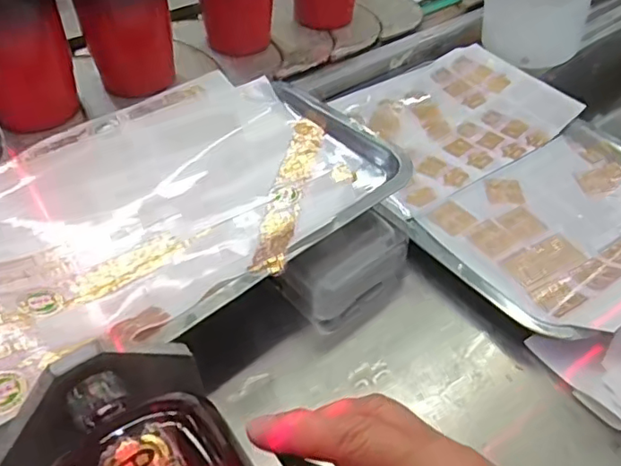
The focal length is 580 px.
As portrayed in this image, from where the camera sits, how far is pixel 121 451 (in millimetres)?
231

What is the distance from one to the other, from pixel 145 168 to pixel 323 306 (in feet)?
0.62

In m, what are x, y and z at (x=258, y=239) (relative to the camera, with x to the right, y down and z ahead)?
(-0.037, 0.004, 0.430)

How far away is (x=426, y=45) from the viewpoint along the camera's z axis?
0.67m

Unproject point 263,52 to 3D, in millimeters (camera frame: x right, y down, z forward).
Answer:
(-55, -212, 668)

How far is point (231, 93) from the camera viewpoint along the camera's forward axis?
0.55m

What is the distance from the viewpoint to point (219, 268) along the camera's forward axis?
1.343 feet

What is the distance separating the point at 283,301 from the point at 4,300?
0.19 m

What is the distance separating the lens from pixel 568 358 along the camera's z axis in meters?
0.40

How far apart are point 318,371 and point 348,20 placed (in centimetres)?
46.9

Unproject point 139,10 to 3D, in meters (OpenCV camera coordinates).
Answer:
(-0.160, -0.209, 0.540)

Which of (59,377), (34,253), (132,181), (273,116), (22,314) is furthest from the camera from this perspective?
(273,116)

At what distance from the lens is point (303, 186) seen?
47.3 centimetres

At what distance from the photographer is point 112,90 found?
59.8 cm

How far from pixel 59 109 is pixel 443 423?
0.45m

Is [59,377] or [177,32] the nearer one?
[59,377]

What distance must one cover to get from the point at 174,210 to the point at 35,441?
0.22 m

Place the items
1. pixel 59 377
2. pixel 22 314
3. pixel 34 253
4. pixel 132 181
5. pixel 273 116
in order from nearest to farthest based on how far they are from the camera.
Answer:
1. pixel 59 377
2. pixel 22 314
3. pixel 34 253
4. pixel 132 181
5. pixel 273 116

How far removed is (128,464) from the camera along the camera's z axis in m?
0.23

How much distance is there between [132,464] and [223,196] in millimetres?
268

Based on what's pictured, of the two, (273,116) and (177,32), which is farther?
(177,32)

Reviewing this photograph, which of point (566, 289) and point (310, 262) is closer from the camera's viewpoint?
point (310, 262)

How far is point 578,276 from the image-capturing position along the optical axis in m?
0.46
